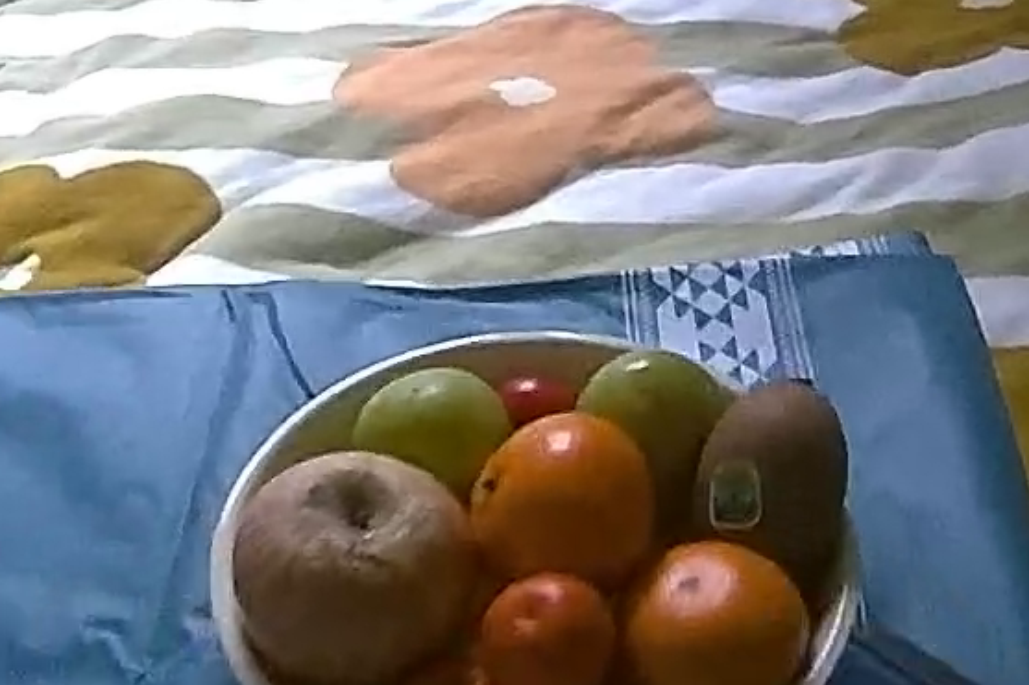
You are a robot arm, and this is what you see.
<question>Can the hand, opened 0.96 inches, get around the kiwi at (776, 469)? Yes or no?</question>
<answer>No.</answer>
<question>What is the depth value of the apple at (355, 552) (inches)? Roughly is fine. Digits only.</question>
<answer>15</answer>
<question>I need to know which of the bowl at (499, 353) and the kiwi at (776, 469) is farther from the camera.</question>
<answer>bowl</answer>
